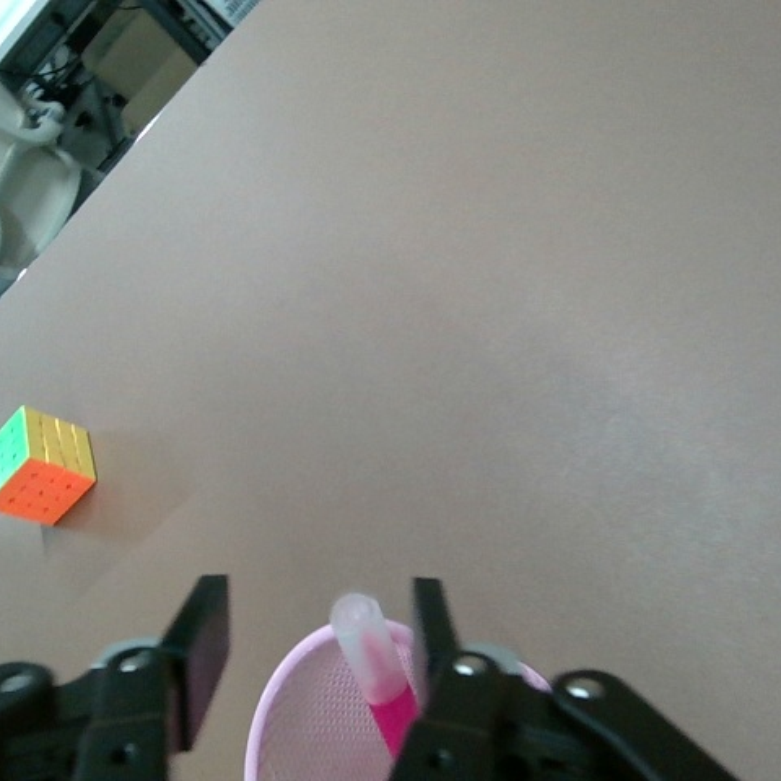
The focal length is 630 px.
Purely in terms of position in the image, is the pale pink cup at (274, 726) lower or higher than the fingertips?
lower
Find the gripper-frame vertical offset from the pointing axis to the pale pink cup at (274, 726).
down by 5.7 centimeters
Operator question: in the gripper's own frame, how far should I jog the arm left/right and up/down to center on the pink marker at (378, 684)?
right by 1.7 centimeters / down by 2.5 centimeters
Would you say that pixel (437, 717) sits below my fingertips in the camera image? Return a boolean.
true
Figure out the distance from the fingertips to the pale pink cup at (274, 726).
~7.8 centimeters
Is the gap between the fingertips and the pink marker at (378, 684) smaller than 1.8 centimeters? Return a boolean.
false
